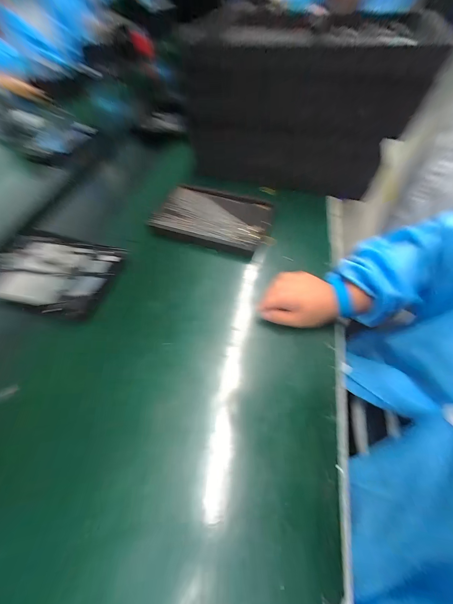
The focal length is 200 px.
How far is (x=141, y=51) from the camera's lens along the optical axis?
1.204 m

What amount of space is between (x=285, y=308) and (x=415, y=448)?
18.9cm

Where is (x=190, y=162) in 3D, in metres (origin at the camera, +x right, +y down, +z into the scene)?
(-0.137, -0.530, 0.775)

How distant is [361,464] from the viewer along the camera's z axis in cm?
22.7

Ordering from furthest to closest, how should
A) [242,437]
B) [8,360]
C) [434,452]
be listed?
[242,437] → [8,360] → [434,452]

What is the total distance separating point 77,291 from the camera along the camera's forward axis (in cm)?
35.7

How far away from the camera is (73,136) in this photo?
2.527 ft

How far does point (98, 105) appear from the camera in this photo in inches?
48.13

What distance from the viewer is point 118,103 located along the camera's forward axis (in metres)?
1.213

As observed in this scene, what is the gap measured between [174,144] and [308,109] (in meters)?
0.528

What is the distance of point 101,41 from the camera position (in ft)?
3.952

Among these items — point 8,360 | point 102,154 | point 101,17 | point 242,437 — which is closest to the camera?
point 8,360

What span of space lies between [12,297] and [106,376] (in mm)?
227

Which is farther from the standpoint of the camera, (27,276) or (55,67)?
(55,67)

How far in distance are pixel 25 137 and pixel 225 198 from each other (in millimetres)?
904

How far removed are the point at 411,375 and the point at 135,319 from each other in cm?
49.8

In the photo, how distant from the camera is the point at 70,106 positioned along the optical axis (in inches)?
48.18

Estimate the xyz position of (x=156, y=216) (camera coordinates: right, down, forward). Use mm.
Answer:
(-152, -186, 445)

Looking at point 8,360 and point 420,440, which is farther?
point 8,360

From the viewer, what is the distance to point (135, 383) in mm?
487

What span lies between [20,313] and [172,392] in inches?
13.58

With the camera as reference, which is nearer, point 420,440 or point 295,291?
point 420,440

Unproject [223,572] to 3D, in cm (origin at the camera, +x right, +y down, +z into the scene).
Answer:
(-0.5, 37.1, 28.1)
